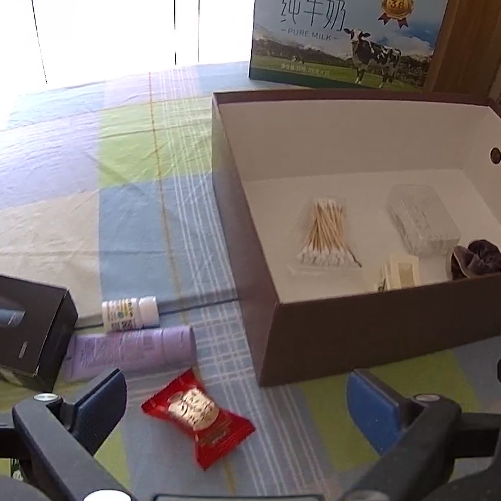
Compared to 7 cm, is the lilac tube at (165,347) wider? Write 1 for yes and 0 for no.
0
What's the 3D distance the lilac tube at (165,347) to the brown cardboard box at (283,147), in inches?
9.8 in
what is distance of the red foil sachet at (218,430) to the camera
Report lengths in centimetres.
29.5 cm
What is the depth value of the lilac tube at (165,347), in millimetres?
333 mm
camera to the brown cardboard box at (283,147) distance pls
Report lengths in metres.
0.456 m
